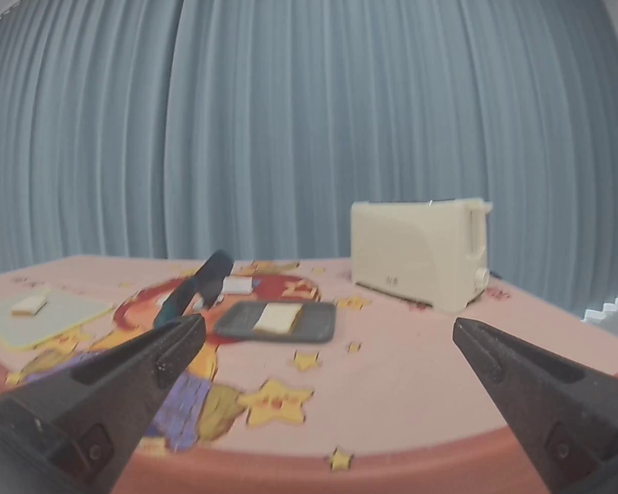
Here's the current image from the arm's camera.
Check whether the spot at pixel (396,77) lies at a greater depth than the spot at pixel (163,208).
No.
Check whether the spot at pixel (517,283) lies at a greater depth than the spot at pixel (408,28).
Yes.
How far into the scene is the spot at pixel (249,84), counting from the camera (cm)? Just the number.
109.9
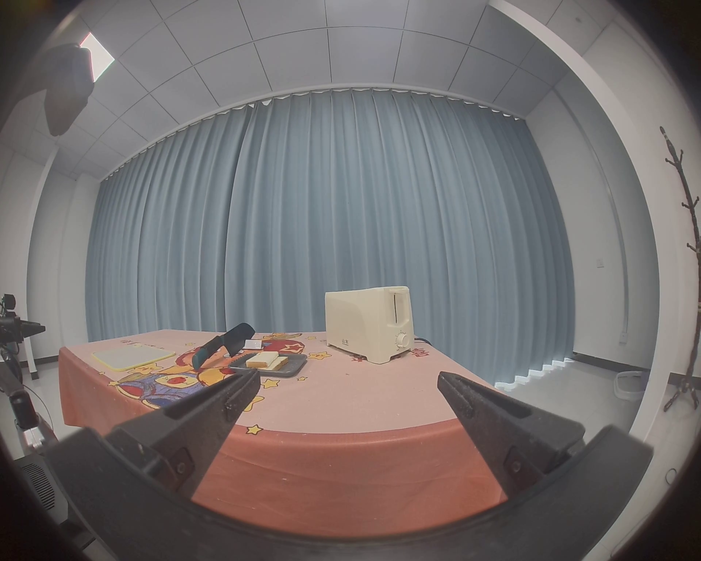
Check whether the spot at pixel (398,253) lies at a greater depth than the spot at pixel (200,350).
Yes.
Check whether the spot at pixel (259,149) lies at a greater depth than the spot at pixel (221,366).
Yes.
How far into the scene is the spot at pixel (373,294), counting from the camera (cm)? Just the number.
40.1
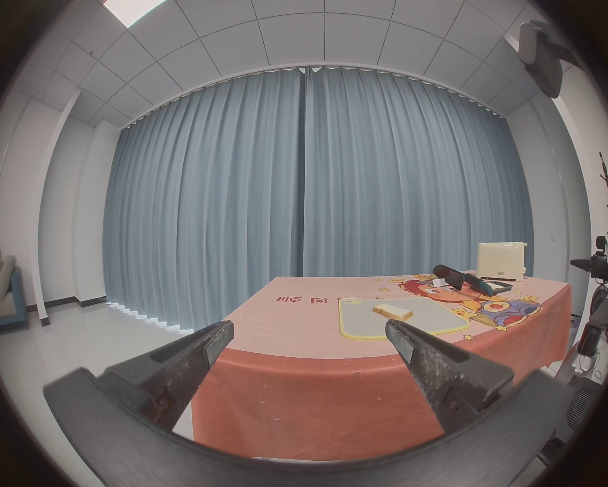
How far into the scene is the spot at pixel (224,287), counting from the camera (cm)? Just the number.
132.8
